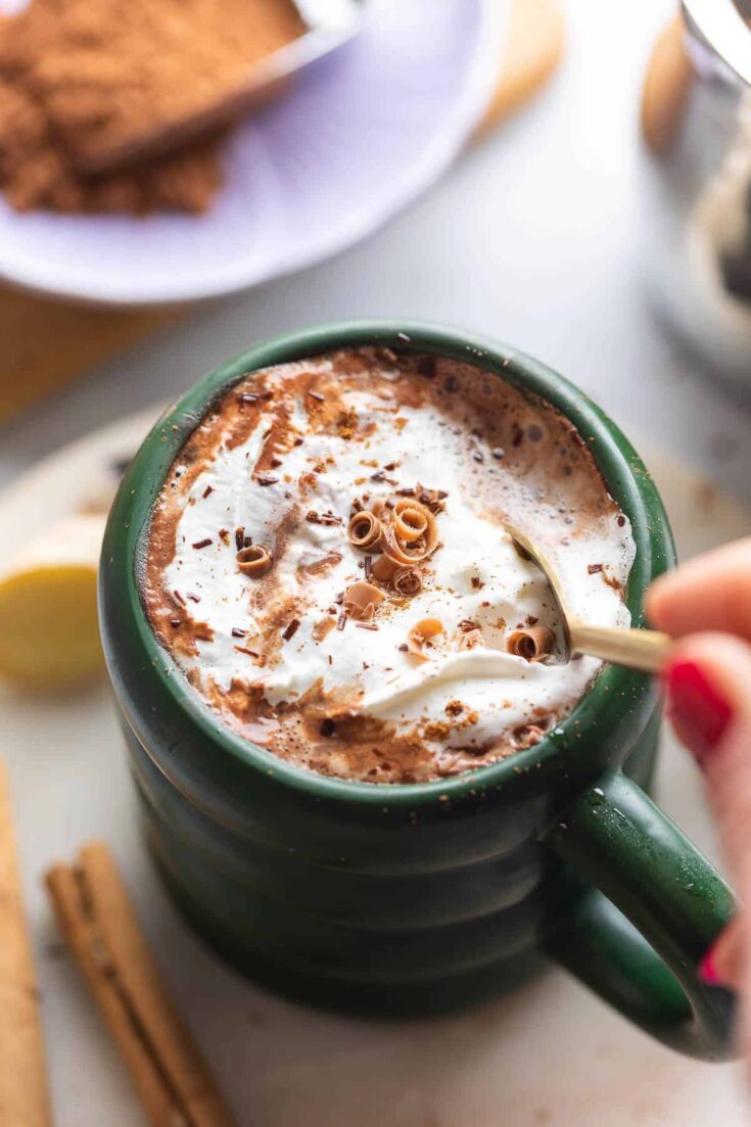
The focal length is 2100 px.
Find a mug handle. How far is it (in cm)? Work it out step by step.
Location: (644, 918)
Edges: (595, 785), (700, 1058)
Size in pixels = sqrt((700 - 595)**2 + (1058 - 785)**2) = 292 px
Actual size ~ 4.3 cm
Depth = focal length * actual size / size in pixels = 2100 * 4.3 / 292 = 30.9 cm
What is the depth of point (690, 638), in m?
0.284
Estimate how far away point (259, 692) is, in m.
0.323
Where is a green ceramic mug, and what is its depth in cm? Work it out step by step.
Location: (427, 841)
Edges: (111, 531), (720, 1054)
Size in pixels = sqrt((720 - 111)**2 + (1054 - 531)**2) = 803 px
Actual size ~ 12.5 cm
Depth = focal length * actual size / size in pixels = 2100 * 12.5 / 803 = 32.7 cm
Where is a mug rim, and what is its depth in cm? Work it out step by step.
Location: (420, 341)
Edges: (104, 545), (672, 549)
Size in pixels = sqrt((672 - 104)**2 + (549 - 545)**2) = 568 px
Actual size ~ 9.1 cm
Depth = focal length * actual size / size in pixels = 2100 * 9.1 / 568 = 33.6 cm
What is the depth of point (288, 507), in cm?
34.0
